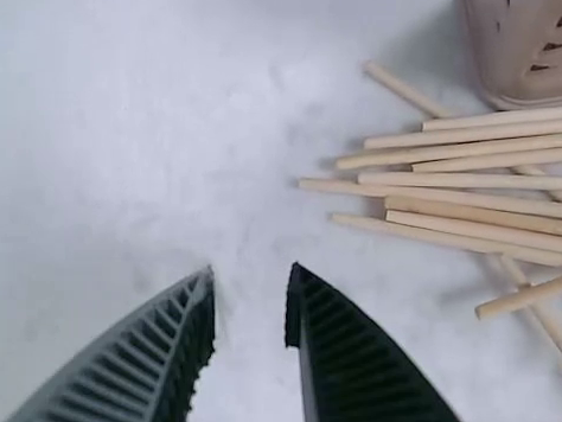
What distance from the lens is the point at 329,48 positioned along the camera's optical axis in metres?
0.243

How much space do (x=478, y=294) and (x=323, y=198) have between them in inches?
2.74

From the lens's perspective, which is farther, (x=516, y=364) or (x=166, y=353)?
(x=516, y=364)

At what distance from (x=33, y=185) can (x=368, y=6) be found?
7.05 inches

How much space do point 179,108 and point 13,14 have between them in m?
0.117

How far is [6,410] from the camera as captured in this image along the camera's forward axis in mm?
231

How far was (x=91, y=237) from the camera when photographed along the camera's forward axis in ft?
0.793

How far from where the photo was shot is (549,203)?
0.692ft

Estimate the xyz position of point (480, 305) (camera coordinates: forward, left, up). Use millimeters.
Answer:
(201, -72, -34)

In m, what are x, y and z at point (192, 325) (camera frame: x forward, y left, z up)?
(0.114, 0.019, -0.024)

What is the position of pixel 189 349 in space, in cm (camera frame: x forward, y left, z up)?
(11.0, 1.9, -2.8)

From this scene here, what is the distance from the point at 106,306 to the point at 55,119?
0.322 feet

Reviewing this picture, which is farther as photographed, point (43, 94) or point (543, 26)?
point (43, 94)

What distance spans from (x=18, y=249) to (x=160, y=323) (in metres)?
0.168

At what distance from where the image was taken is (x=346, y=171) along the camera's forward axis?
0.229 meters

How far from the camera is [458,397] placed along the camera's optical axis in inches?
8.04

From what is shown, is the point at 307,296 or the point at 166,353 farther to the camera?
the point at 307,296

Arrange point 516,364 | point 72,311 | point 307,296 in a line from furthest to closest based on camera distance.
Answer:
point 72,311
point 516,364
point 307,296

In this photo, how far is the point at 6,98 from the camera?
0.876 ft

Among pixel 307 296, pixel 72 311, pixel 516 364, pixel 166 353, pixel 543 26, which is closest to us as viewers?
pixel 166 353

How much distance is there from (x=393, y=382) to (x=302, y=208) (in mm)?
136

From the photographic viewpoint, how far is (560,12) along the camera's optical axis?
0.159 meters

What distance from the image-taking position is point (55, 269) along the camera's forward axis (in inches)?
9.51
